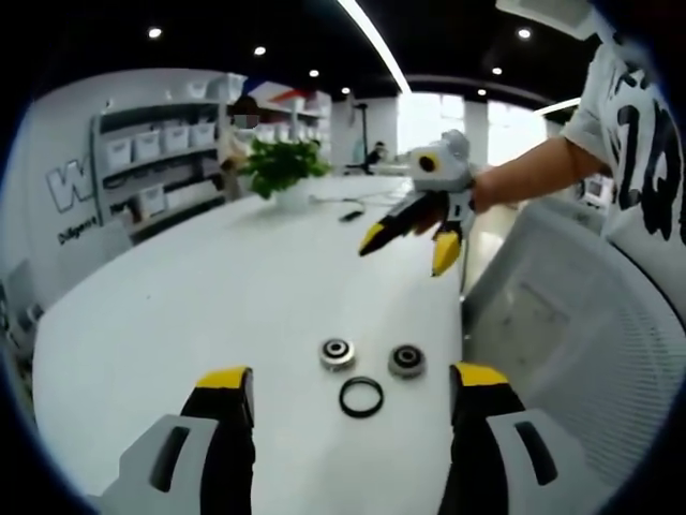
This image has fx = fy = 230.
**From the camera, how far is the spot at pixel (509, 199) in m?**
0.283 m.

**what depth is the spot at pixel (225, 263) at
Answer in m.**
It's 0.491 m away.

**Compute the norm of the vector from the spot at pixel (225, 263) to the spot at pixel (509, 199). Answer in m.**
~0.594 m

